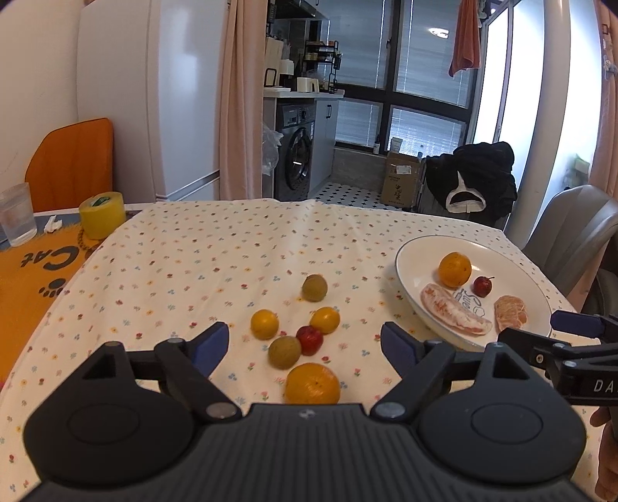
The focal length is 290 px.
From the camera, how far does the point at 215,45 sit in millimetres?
814

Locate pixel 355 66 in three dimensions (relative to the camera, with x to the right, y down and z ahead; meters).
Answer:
(0.464, -1.824, 2.266)

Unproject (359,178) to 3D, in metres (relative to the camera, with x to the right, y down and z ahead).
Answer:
(0.514, -0.780, 2.705)

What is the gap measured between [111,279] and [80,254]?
0.438 ft

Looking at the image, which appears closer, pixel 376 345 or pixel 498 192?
pixel 376 345

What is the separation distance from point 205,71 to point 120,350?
1.072 m

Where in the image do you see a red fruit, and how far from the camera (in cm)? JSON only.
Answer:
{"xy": [310, 340], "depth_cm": 22.9}

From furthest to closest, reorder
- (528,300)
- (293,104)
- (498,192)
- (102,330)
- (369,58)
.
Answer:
(369,58) → (293,104) → (498,192) → (528,300) → (102,330)

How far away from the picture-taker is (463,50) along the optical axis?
1.347m

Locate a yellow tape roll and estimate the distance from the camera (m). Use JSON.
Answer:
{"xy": [102, 214], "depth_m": 0.350}

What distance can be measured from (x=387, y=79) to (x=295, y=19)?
1.005 meters

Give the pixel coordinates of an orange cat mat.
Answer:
(35, 267)

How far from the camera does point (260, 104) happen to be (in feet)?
3.657

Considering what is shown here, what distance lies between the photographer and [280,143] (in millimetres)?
1416

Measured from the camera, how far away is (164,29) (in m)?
0.576

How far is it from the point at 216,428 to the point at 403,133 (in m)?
2.859

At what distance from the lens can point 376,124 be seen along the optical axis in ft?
8.210

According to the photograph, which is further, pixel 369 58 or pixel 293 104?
pixel 369 58

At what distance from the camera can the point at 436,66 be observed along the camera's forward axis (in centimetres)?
197.7

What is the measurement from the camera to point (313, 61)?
88.68 inches
